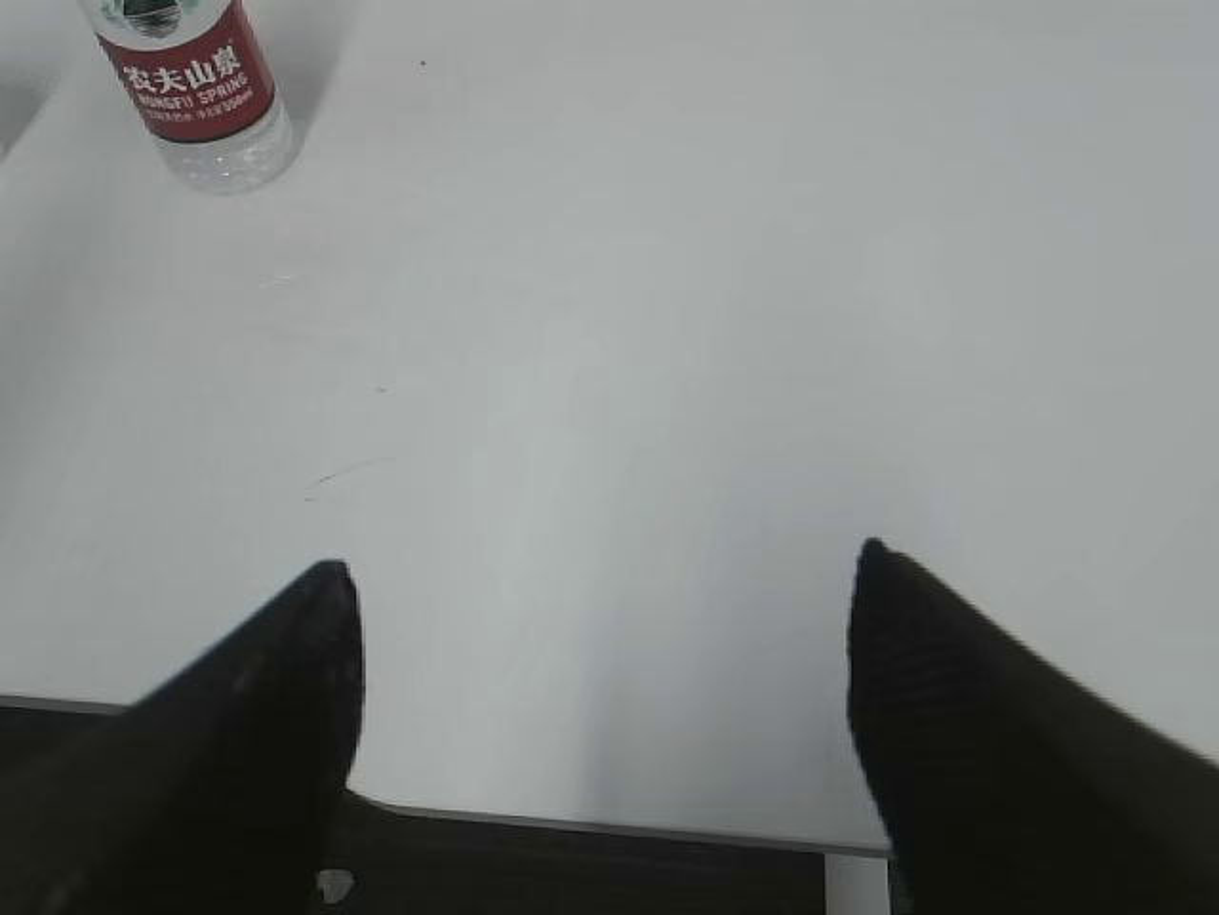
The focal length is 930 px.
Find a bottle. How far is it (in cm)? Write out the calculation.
Position in the image: (197, 92)
Edges: (138, 109), (259, 49)
Size in pixels = √((259 − 138)² + (109 − 49)²) = 135 px
Actual size ≈ 6.0 cm
Depth = focal length × actual size / size in pixels = 930 × 6.0 / 135 = 41.3 cm
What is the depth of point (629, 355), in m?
0.407
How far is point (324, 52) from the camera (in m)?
0.524
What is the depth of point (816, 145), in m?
0.475
